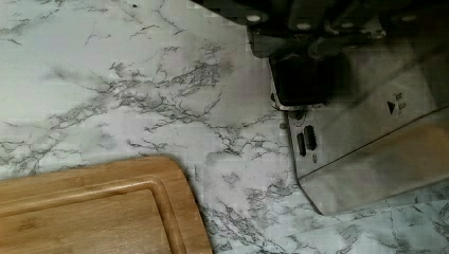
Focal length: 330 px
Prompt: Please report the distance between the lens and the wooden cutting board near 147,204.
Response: 22.8 cm

